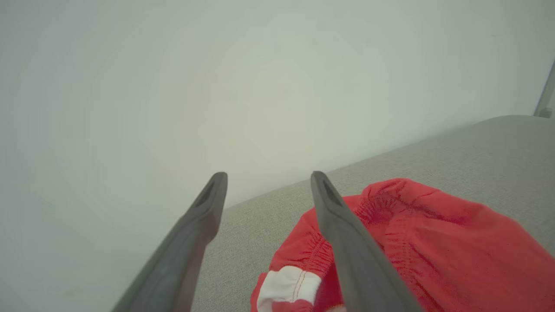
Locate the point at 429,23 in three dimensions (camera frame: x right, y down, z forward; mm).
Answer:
(303, -298, 405)

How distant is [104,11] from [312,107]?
35.9cm

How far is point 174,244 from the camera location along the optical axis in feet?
0.22

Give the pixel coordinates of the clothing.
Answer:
[434, 243]

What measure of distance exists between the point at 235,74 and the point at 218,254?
28.9 cm

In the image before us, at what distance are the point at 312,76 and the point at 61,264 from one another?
2.166ft

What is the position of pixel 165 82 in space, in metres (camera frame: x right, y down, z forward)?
(-0.180, -0.145, 0.336)

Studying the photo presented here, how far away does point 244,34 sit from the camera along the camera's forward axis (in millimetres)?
337

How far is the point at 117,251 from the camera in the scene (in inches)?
18.10

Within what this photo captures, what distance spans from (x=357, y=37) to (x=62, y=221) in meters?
0.67

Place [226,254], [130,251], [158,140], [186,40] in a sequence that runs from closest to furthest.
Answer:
[226,254]
[186,40]
[158,140]
[130,251]

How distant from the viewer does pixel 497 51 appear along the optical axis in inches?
19.19

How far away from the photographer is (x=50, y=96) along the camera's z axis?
295 mm

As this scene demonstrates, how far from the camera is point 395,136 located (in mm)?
530

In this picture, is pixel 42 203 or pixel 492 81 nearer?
pixel 42 203

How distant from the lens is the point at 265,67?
37.1 centimetres

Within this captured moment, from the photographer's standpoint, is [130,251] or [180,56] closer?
[180,56]

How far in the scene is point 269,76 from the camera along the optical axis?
1.250 feet

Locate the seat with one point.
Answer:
(477, 151)
